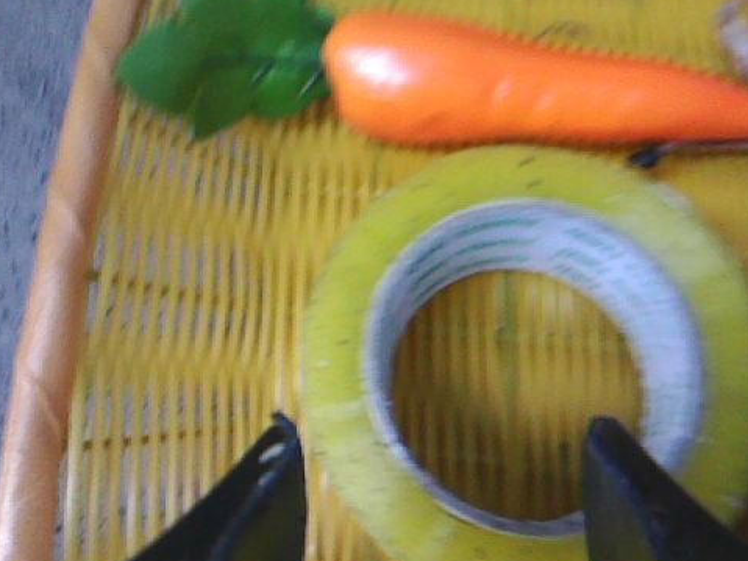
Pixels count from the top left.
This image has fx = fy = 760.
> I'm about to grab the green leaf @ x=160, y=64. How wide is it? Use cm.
2.1 centimetres
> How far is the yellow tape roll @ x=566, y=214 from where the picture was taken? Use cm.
19.9 centimetres
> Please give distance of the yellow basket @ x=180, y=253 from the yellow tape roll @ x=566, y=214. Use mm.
109 millimetres
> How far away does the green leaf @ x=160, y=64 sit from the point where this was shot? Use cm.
21.3 centimetres
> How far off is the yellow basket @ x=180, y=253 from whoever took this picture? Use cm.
21.9 centimetres
